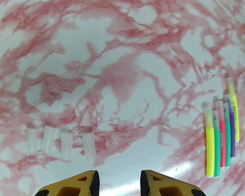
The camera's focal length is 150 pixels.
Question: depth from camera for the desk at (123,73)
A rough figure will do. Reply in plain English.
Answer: The desk at (123,73) is at a depth of 22 cm.

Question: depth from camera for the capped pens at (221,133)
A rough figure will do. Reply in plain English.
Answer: The capped pens at (221,133) is at a depth of 23 cm.

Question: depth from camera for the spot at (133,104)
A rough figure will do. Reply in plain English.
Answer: The spot at (133,104) is at a depth of 22 cm.

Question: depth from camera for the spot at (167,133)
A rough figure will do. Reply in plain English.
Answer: The spot at (167,133) is at a depth of 22 cm.

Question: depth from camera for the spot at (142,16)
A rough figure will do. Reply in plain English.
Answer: The spot at (142,16) is at a depth of 23 cm.

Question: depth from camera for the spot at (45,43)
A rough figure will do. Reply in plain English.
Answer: The spot at (45,43) is at a depth of 20 cm.

